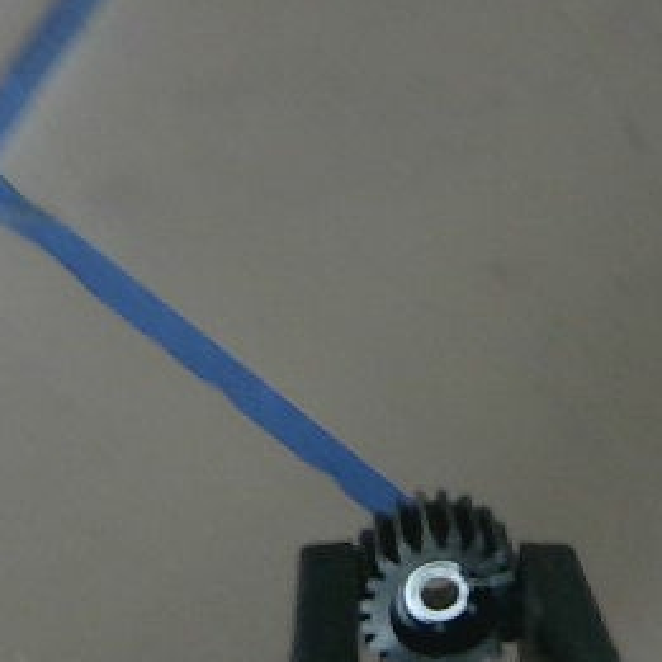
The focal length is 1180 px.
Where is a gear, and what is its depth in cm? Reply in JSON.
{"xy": [437, 556], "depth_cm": 15.0}
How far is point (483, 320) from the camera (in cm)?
30.6
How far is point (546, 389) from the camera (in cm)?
30.7
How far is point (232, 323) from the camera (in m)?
0.308
